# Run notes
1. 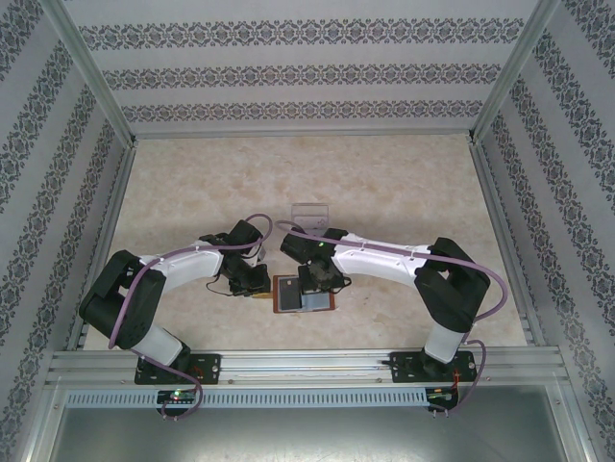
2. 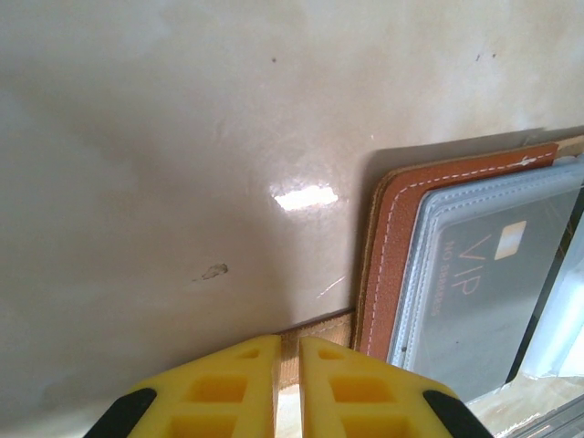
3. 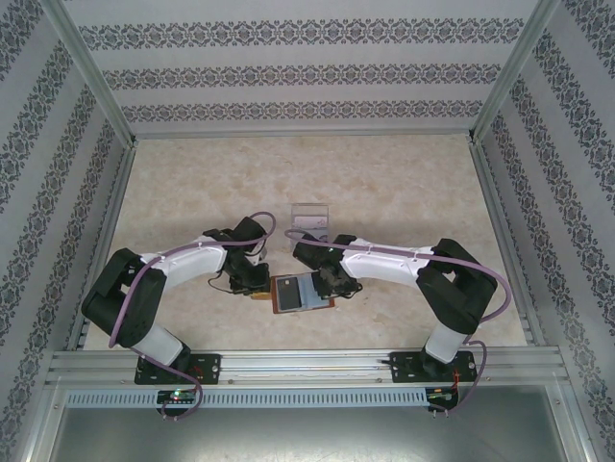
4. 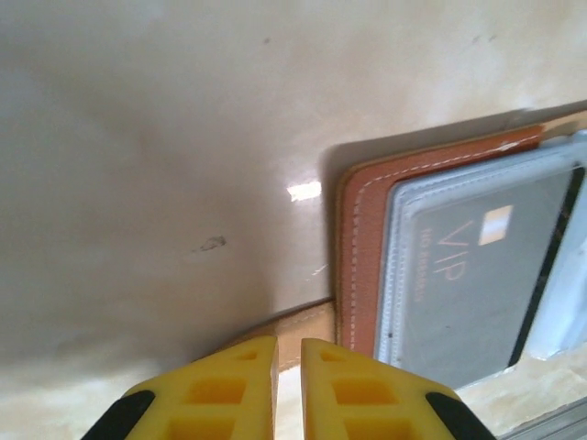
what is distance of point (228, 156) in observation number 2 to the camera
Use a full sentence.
The distance from the camera to point (228, 156) in observation number 2 is 6.5 centimetres.
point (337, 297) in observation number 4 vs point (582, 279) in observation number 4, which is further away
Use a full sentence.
Between point (337, 297) in observation number 4 and point (582, 279) in observation number 4, the one lying at greater depth is point (582, 279) in observation number 4.
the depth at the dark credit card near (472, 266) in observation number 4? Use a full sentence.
The distance from the camera to the dark credit card near (472, 266) in observation number 4 comes out to 10.2 centimetres.
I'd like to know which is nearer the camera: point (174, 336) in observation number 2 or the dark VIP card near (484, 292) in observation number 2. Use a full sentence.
Comparing point (174, 336) in observation number 2 and the dark VIP card near (484, 292) in observation number 2, the smaller distance from the camera belongs to point (174, 336) in observation number 2.
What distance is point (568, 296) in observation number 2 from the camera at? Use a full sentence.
Point (568, 296) in observation number 2 has a depth from the camera of 12.3 centimetres.
